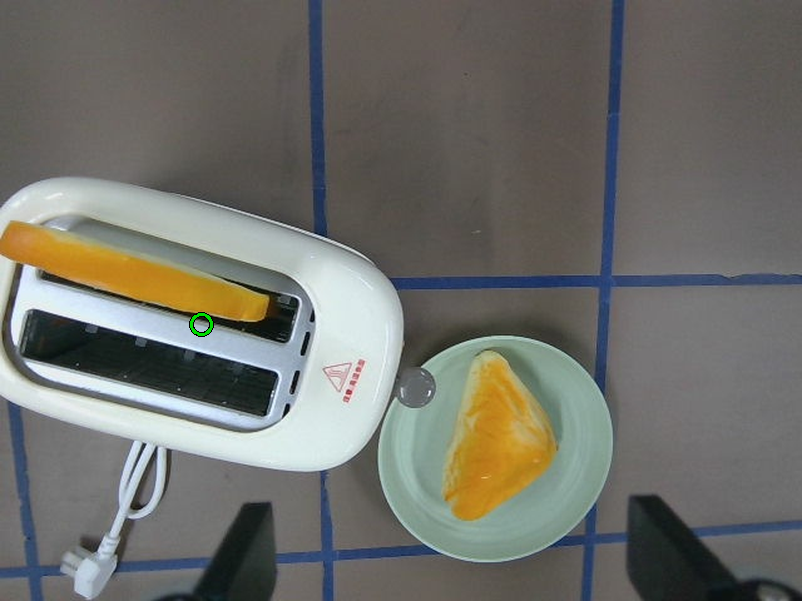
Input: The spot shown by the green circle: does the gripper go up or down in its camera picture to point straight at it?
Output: up
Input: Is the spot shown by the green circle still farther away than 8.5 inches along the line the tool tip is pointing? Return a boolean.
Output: false
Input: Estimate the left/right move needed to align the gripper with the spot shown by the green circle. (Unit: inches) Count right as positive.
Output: -4.7
